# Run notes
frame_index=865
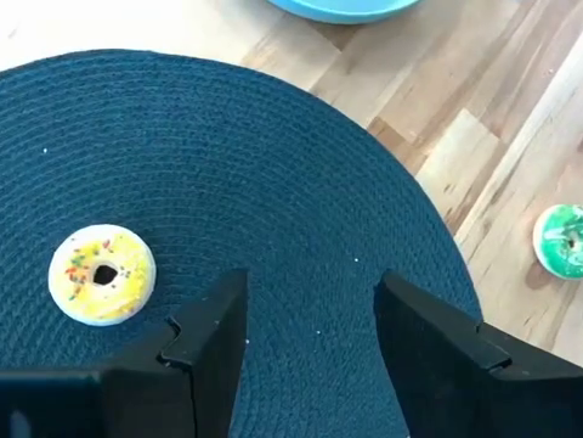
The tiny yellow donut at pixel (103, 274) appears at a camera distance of 19.9 centimetres.
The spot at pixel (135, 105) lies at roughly 22.5 centimetres from the camera.
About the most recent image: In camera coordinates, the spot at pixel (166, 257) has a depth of 21.6 centimetres.
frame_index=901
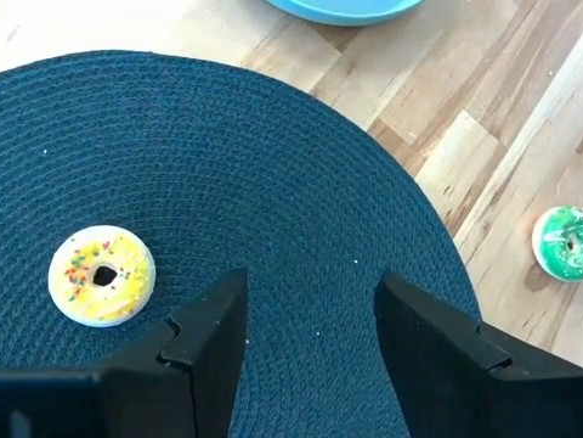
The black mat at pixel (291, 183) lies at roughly 23.9 centimetres from the camera.
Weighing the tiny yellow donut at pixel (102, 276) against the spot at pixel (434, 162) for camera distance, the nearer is the tiny yellow donut at pixel (102, 276).
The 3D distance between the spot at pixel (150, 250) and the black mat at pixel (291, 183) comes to 9.1 centimetres.
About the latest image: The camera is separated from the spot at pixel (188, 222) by 22.2 centimetres.
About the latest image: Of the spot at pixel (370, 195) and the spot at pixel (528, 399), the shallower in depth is the spot at pixel (528, 399).
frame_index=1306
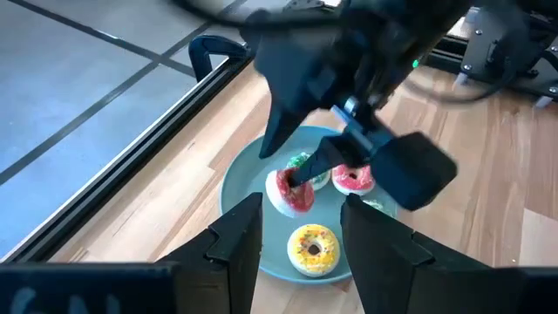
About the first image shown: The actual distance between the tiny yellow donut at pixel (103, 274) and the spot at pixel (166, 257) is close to 3.3 centimetres.
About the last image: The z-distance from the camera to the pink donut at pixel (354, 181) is 30.9 centimetres.
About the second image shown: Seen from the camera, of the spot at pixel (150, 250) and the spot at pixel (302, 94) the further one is the spot at pixel (302, 94).
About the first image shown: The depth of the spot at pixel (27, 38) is 21.7 centimetres.
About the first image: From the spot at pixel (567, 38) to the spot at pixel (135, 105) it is 32.8 centimetres.
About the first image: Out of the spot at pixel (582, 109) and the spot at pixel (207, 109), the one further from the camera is the spot at pixel (582, 109).
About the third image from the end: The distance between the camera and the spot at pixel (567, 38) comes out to 31.2 centimetres.
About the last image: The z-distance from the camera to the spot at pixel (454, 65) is 44.0 centimetres.
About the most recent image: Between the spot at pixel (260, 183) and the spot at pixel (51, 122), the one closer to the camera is the spot at pixel (260, 183).
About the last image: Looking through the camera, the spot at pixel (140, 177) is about 34.7 centimetres away.
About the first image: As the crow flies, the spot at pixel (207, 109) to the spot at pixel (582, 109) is 28.1 centimetres.
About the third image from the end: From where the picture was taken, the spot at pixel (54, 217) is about 20.6 centimetres away.
